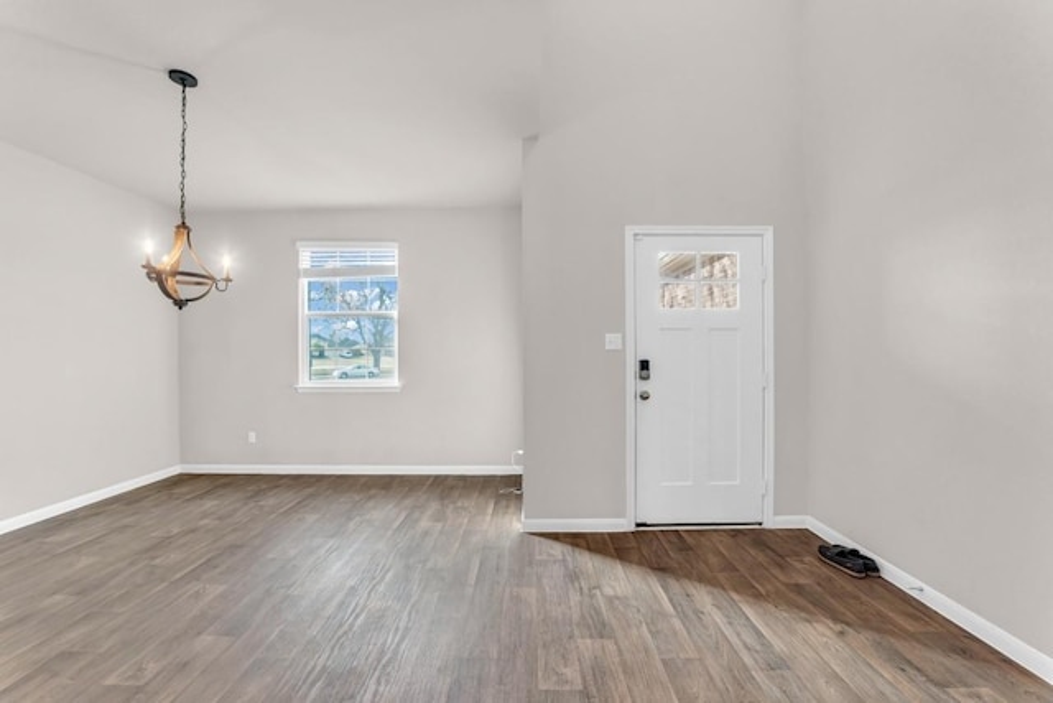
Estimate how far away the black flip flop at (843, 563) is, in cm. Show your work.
Edge pixels: (817, 547), (867, 573)
Actual size ≈ 31.4 cm
Size in the image = √((867 - 817)² + (573 - 547)²) = 56 px
Focal length ≈ 530 px
Depth = focal length · actual size / size in the image = 530 · 31.4 / 56 = 297.2 cm
